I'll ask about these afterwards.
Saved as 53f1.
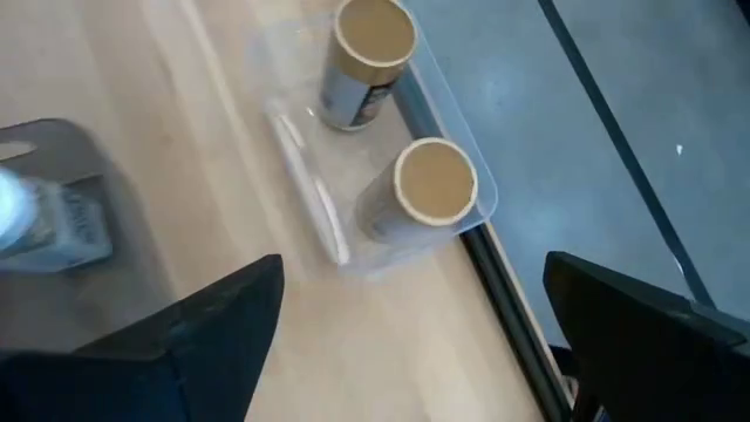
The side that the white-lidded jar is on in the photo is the left.
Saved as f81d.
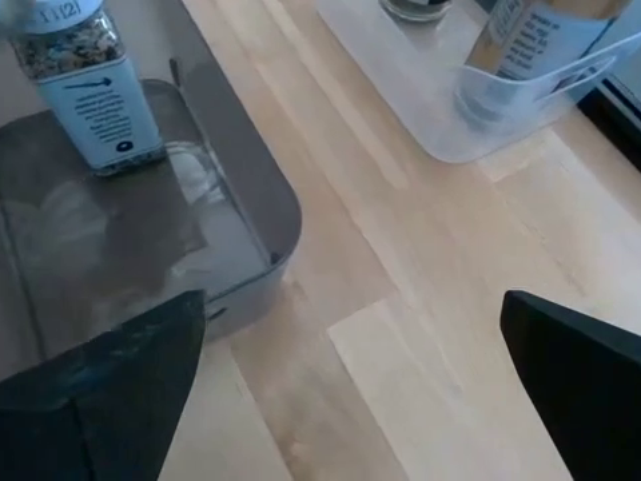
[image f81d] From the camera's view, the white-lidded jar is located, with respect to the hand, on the left.
